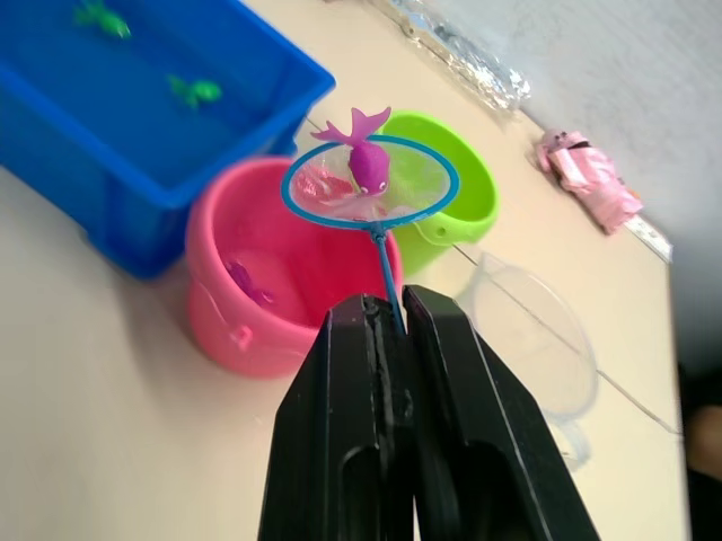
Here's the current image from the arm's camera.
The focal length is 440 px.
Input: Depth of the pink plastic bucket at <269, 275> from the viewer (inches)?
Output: 11.5
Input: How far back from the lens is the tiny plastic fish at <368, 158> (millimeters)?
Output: 195
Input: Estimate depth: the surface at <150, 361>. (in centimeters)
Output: 25.0
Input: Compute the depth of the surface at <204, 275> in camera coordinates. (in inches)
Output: 8.0
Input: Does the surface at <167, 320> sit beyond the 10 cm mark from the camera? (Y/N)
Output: Y
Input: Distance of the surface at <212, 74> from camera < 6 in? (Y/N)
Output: N
